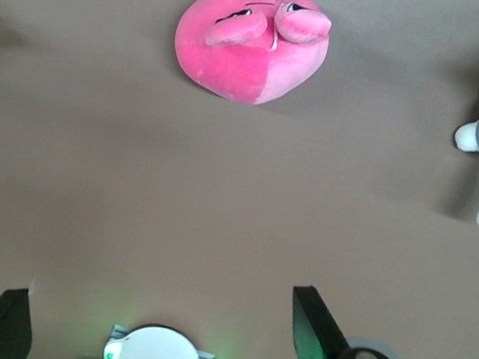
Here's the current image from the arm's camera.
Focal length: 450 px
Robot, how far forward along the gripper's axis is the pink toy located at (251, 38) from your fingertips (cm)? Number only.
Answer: 30.9
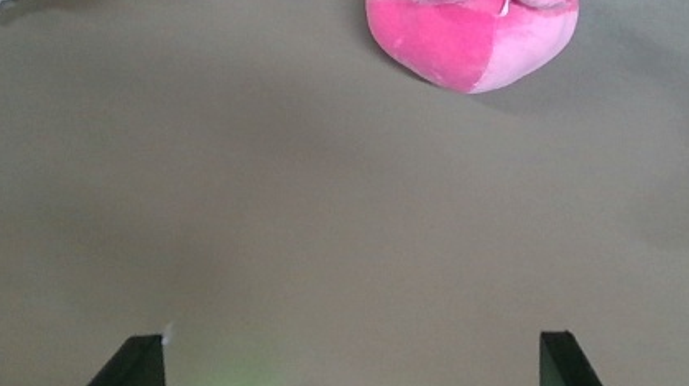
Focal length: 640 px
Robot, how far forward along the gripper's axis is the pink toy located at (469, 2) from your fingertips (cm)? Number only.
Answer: 34.9
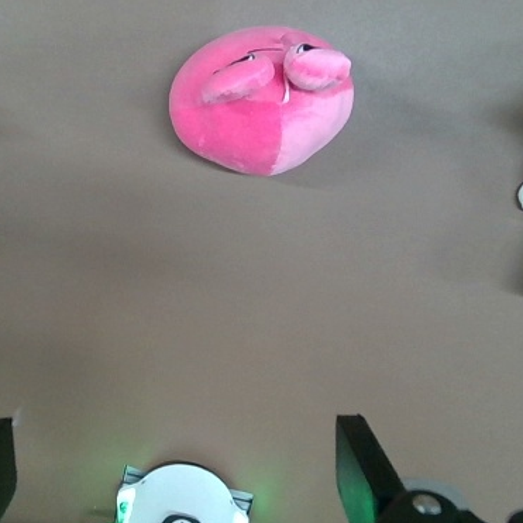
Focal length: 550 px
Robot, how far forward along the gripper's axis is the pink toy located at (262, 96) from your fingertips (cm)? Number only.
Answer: 34.4
